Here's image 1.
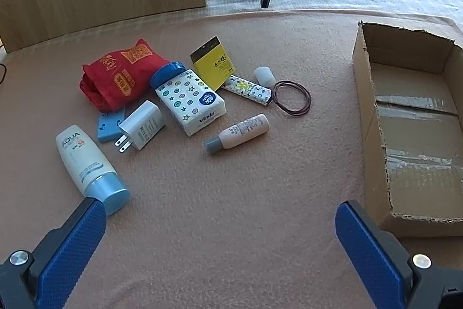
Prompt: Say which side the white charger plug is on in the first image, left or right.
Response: Left.

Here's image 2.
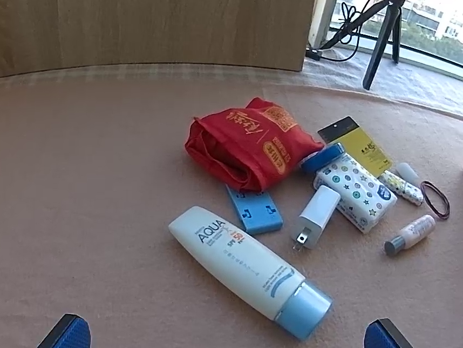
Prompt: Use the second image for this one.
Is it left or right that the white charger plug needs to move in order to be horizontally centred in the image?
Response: Left.

